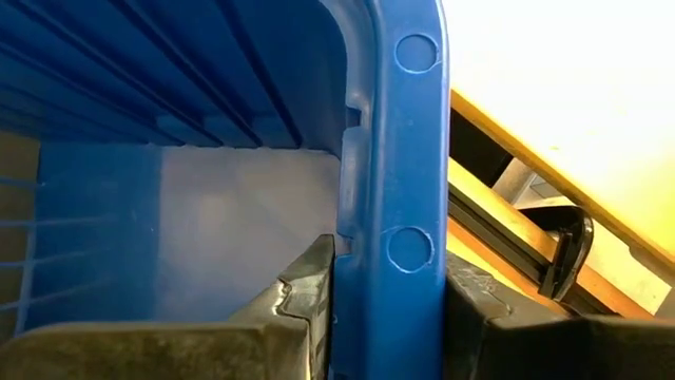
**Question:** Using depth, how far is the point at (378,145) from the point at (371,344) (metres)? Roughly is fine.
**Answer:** Roughly 0.04m.

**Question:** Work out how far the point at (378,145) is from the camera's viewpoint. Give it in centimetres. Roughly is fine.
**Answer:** The camera is 8cm from the point at (378,145).

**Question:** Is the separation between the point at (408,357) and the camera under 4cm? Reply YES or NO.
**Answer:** NO

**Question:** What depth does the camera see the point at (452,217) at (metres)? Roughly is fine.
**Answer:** It's roughly 0.26m from the lens.

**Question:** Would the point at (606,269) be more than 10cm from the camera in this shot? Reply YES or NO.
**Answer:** YES

